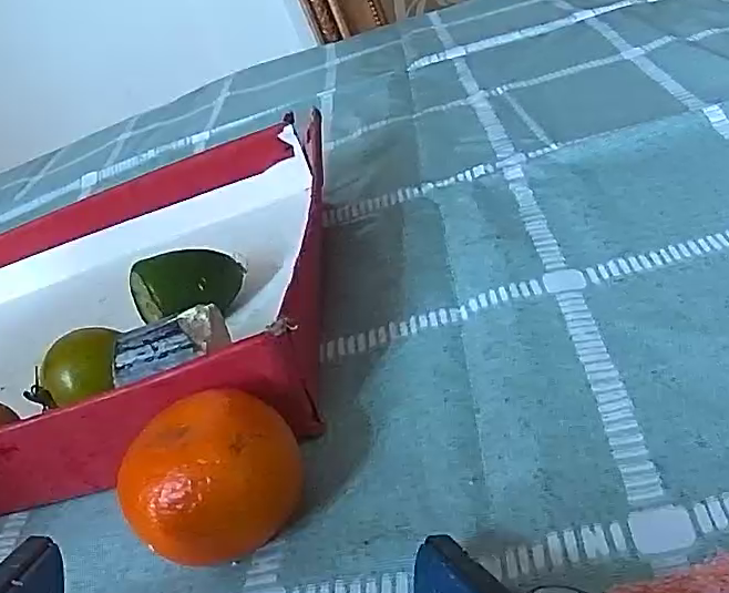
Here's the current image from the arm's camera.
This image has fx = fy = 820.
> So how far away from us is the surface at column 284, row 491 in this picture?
0.189 metres.
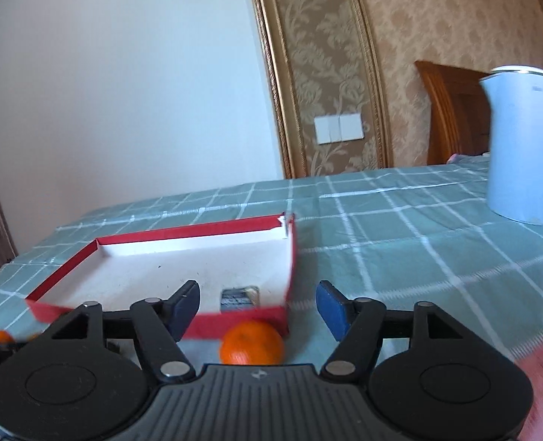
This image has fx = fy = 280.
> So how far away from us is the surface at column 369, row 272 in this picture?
0.281 metres.
